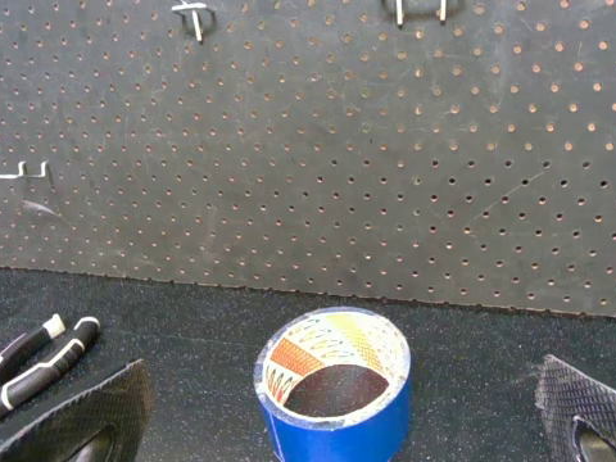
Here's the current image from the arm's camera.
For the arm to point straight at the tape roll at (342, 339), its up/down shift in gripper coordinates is 0.12 meters down.
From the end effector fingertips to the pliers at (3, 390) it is 0.31 meters.
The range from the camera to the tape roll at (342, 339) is 0.28 meters.
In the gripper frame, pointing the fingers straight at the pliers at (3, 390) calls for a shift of 0.24 meters left and 0.15 meters down.
